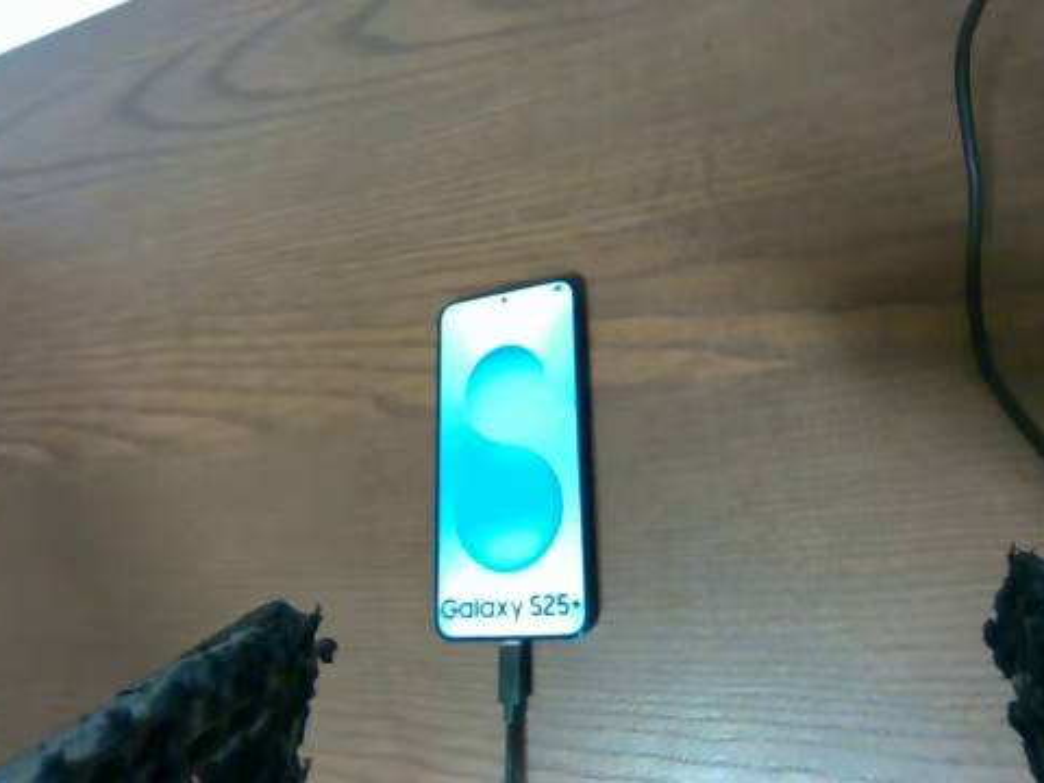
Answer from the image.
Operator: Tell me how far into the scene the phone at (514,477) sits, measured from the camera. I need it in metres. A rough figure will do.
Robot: 0.31 metres, roughly.
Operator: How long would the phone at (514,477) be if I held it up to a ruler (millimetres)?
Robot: around 157 millimetres
